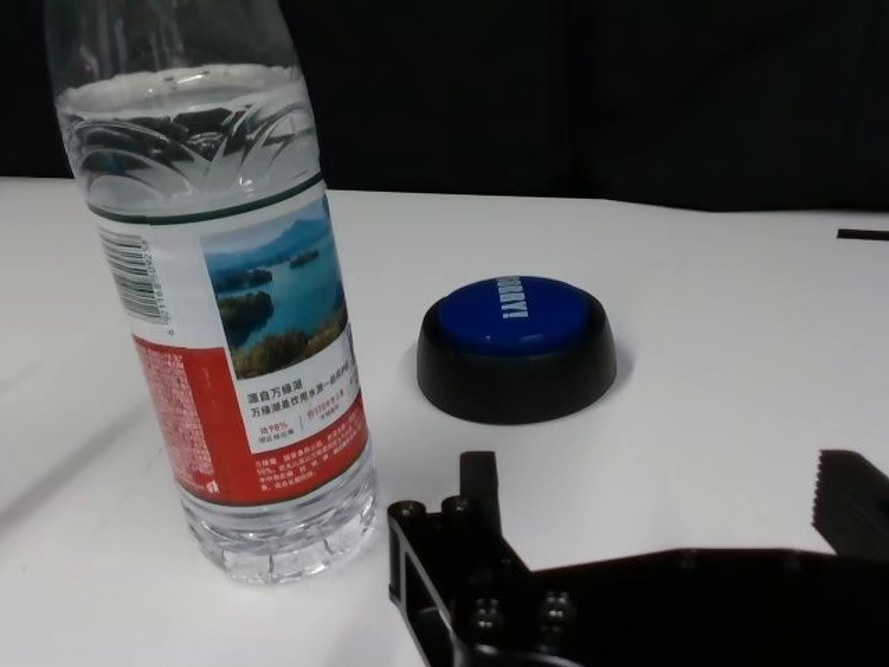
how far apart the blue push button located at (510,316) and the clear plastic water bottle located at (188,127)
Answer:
178 millimeters
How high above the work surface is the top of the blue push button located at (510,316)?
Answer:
39 millimeters
